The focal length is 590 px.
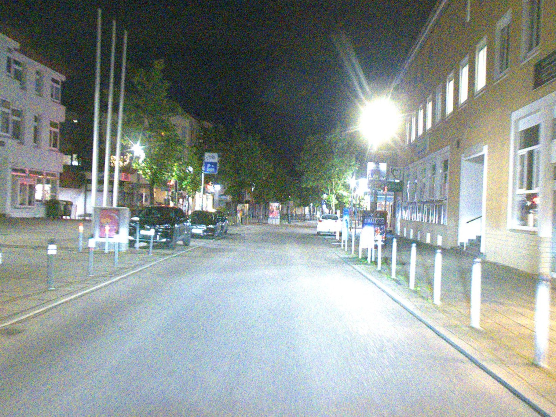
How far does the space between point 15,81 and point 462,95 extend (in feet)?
95.6

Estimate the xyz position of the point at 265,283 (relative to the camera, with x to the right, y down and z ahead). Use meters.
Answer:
(-0.27, 1.55, 12.83)

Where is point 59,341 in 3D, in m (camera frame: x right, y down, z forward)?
(-2.50, 1.45, 6.86)

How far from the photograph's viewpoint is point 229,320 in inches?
323

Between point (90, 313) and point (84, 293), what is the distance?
192 centimetres

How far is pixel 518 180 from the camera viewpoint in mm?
17472

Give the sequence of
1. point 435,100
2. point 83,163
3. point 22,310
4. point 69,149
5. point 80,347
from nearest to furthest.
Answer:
point 80,347 → point 22,310 → point 435,100 → point 83,163 → point 69,149

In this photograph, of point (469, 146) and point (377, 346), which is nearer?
point (377, 346)

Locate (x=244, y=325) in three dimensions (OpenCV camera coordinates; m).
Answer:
(-0.45, 1.49, 7.94)

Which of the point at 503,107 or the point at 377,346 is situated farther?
the point at 503,107

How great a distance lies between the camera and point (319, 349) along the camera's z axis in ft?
21.9

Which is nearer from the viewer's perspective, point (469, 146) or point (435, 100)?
point (469, 146)

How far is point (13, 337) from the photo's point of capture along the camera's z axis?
688 centimetres

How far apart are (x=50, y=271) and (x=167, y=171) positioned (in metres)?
16.7

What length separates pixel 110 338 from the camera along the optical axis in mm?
6950

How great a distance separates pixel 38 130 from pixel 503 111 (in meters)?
37.7

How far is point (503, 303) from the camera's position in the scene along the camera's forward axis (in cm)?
1023

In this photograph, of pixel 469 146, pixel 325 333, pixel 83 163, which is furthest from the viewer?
pixel 83 163

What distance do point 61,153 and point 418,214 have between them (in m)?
30.7

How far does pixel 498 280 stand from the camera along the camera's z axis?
1407 cm

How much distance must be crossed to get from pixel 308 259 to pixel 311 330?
12048 millimetres

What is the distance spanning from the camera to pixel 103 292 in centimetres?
1058

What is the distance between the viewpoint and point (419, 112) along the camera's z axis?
117 ft
